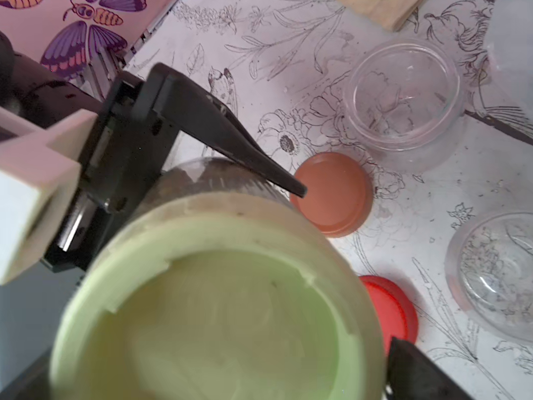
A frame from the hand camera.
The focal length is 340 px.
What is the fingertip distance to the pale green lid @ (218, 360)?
~0.7 cm
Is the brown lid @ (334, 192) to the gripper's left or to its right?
right
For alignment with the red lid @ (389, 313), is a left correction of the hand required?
no
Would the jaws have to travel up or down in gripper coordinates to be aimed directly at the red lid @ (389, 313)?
down
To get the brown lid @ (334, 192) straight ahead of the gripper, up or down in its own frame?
down
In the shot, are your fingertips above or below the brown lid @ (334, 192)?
below
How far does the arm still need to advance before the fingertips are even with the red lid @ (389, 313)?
~14.6 cm
